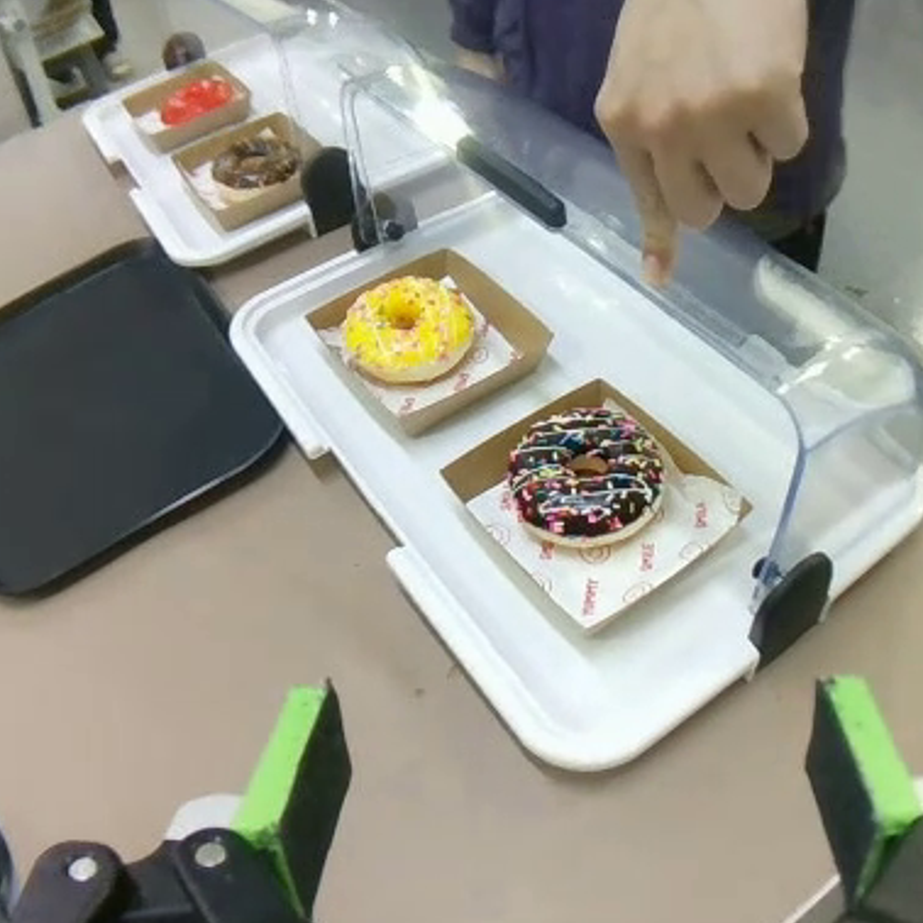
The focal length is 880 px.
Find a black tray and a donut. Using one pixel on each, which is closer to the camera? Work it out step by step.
Black tray: at (98, 409), depth ≈ 63.1 cm
Donut: at (587, 472), depth ≈ 52.3 cm
Comparison: 52.3 < 63.1
Answer: donut
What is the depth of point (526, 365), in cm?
61.0
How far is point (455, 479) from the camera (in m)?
0.534
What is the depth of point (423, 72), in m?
0.559
